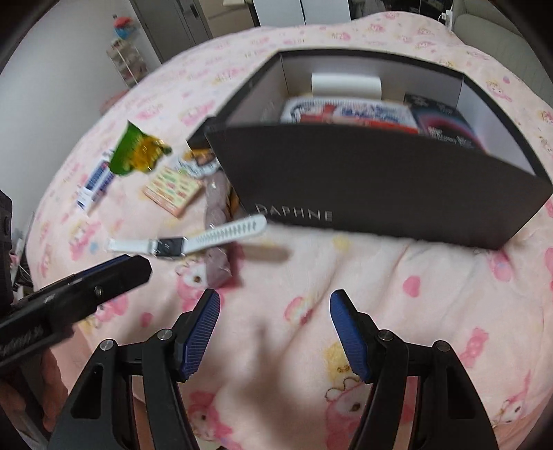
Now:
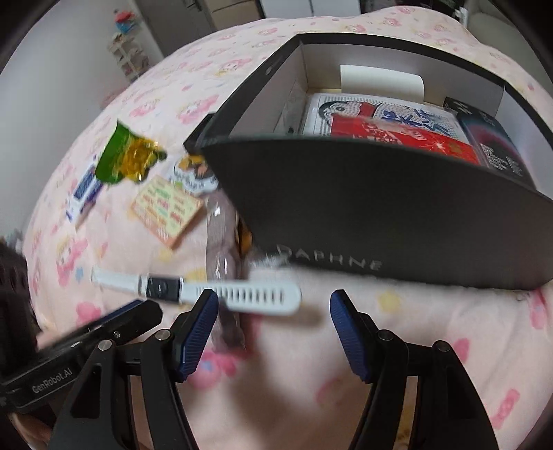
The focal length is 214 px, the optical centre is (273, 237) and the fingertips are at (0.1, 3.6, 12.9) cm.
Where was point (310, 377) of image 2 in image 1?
[280, 299]
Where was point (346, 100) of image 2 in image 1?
[315, 102]
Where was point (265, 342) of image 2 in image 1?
[246, 272]
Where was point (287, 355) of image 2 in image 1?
[263, 282]
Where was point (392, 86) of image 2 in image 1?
[353, 88]
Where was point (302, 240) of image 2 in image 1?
[278, 200]
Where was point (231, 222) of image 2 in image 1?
[224, 192]
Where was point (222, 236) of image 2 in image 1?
[217, 200]
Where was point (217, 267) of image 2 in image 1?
[213, 222]
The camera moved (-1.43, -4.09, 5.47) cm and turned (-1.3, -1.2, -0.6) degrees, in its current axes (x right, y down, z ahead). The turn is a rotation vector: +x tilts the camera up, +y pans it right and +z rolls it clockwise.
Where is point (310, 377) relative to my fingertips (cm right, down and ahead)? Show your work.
In image 1: (280, 299)
Lens distortion: too large to triangulate
Depth ≈ 11.0 cm
Right of the camera ≈ 2.3 cm
Down from the camera ≈ 8.6 cm
Offset = (right, down, depth) - fingertips = (2.3, 8.6, 11.0) - (0.1, 3.6, 12.9) = (2.2, 5.0, -1.9) cm
Between the fingers? no
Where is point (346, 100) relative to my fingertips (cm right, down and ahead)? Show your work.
In image 1: (315, 102)
Lens distortion: too large to triangulate
Depth ≈ 17.2 cm
Right of the camera ≈ 7.3 cm
Down from the camera ≈ -13.5 cm
Offset = (right, down, depth) - fingertips = (7.3, -13.5, 17.2) - (0.1, 3.6, 12.9) = (7.2, -17.1, 4.3) cm
Between the fingers? no
